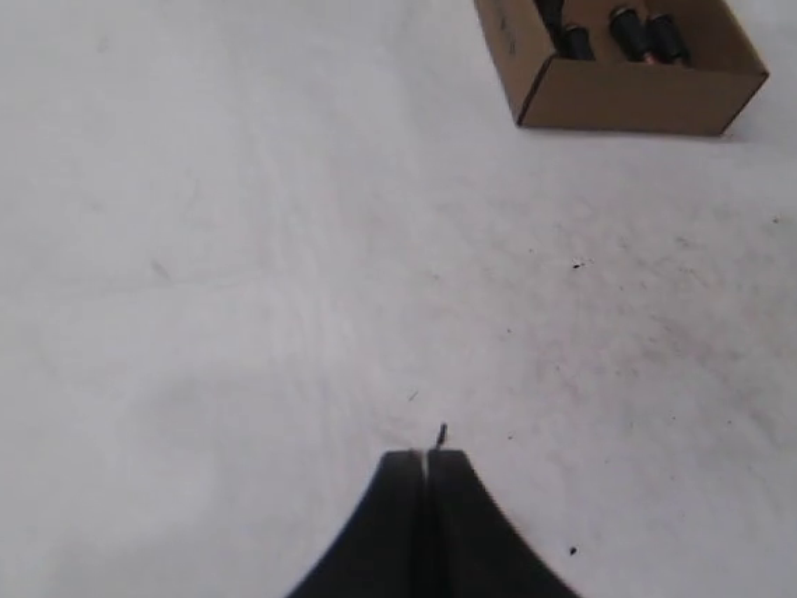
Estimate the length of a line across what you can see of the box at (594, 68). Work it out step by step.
True size ≈ 16.2 cm
Edges: (495, 68), (765, 68)
Apparent size = 765 - 495 = 270 px
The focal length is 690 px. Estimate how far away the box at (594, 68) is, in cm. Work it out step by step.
Distance = focal length · true size / apparent size = 690 · 16.2 / 270 = 41.4 cm
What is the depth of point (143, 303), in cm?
28.3
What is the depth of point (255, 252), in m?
0.309
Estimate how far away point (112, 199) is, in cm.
30.5
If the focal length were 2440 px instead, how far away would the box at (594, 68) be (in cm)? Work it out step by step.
Distance = focal length · true size / apparent size = 2440 · 16.2 / 270 = 146.4 cm
